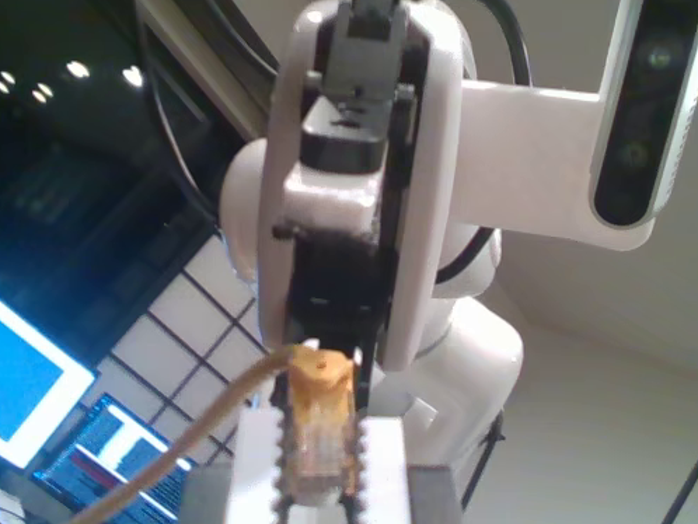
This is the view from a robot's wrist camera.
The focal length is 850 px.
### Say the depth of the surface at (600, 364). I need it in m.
3.102

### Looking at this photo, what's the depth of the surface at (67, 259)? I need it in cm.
253.2

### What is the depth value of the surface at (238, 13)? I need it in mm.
2403

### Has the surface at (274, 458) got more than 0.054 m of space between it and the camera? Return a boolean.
true

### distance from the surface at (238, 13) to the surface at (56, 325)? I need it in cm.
105.0

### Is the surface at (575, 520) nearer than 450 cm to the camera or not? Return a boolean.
true

